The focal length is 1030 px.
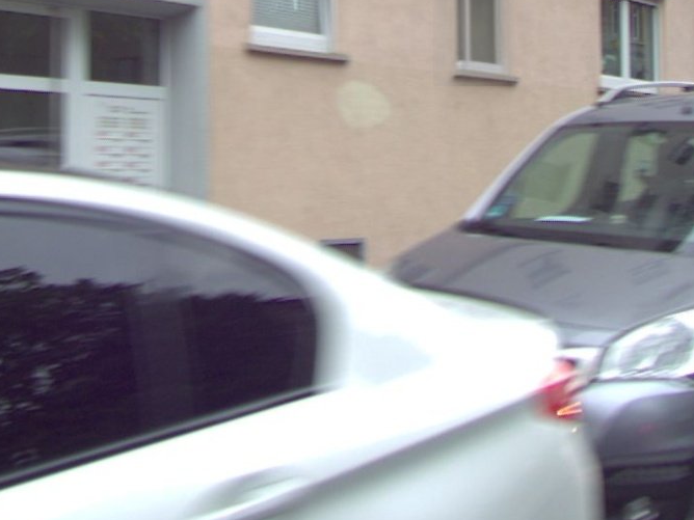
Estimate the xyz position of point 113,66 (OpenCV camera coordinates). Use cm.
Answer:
(-203, -160, 868)

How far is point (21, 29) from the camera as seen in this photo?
8395mm

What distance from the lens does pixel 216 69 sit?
25.9 ft

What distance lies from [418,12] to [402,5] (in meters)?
0.24

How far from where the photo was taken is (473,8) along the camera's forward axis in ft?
34.6

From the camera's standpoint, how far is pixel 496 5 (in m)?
10.9

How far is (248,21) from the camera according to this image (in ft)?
26.8

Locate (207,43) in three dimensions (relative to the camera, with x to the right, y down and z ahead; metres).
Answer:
(-1.07, -1.59, 7.72)

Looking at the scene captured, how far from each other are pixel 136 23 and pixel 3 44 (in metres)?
1.13

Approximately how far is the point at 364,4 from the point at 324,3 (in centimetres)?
41

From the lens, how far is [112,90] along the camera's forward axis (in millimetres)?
7525

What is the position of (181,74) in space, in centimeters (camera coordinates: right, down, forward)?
(-130, -138, 785)

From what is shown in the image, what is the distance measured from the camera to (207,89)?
776 centimetres

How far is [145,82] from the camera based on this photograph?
774 centimetres

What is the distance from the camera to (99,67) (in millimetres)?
8814
